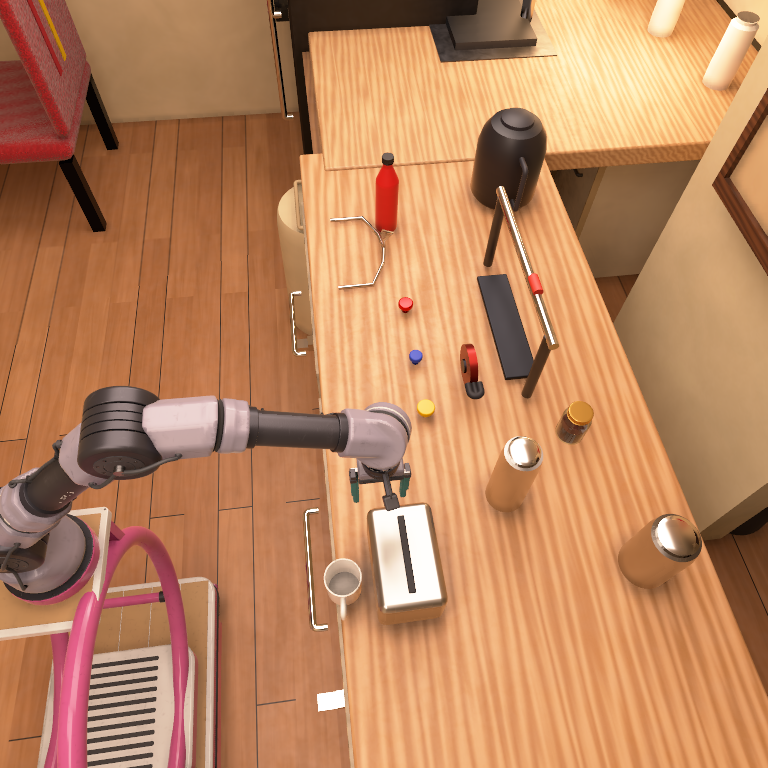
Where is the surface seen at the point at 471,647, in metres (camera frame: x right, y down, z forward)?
(0.181, 0.546, 1.283)

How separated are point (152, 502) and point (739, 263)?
87.21 inches

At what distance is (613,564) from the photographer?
4.532 feet

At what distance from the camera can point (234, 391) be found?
8.795 ft

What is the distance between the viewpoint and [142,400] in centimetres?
86.4

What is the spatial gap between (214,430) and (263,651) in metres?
1.539

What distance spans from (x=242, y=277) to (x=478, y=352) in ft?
5.591

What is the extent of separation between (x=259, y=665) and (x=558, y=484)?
1264mm

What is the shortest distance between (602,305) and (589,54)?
1.296 meters

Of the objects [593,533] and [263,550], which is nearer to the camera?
[593,533]

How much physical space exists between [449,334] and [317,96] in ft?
3.818

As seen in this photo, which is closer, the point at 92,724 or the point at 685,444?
the point at 92,724

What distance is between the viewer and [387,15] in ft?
8.202

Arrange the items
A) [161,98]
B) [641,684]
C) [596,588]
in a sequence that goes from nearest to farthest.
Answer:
[641,684] < [596,588] < [161,98]

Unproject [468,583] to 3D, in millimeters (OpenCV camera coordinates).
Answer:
(185, 436, 1353)

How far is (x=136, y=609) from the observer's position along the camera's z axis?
2007mm

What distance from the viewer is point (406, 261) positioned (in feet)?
6.106

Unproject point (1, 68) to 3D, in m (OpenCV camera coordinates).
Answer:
(-1.881, -1.551, 3.043)

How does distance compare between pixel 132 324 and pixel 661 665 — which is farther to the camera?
pixel 132 324

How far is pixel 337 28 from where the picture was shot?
251.7cm

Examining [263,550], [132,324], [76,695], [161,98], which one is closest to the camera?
[76,695]

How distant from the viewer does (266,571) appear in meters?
2.270

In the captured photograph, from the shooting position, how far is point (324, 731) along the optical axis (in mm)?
1999
